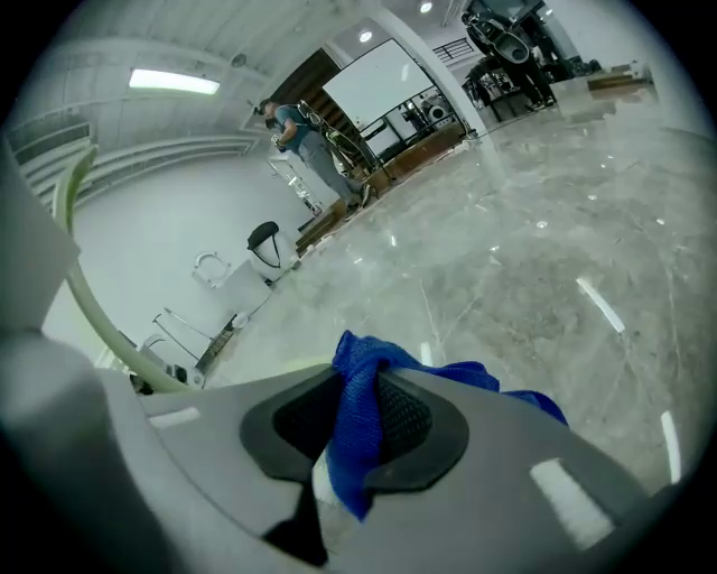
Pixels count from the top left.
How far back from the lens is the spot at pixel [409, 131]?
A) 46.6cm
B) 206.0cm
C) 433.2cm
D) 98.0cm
B

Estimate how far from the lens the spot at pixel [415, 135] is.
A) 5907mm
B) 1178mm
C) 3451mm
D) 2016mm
D

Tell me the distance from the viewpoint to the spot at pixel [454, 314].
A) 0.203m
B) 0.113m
A

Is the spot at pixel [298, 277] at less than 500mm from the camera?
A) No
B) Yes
A

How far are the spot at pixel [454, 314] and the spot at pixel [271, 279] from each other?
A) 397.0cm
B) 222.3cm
B

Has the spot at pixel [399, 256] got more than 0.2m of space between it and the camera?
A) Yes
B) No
A

